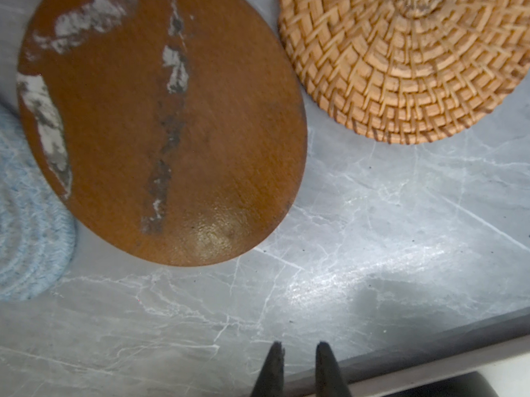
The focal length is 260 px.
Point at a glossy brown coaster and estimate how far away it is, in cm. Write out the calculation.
Pixel: (162, 108)
Endpoints: (22, 121), (305, 121)
Span in the image = 305 - 22 = 283 px
True span ~ 10.7 cm
Depth = focal length * true span / span in the image = 260 * 10.7 / 283 = 9.8 cm
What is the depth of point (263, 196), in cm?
11.5
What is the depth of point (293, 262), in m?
0.139
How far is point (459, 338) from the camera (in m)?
0.162
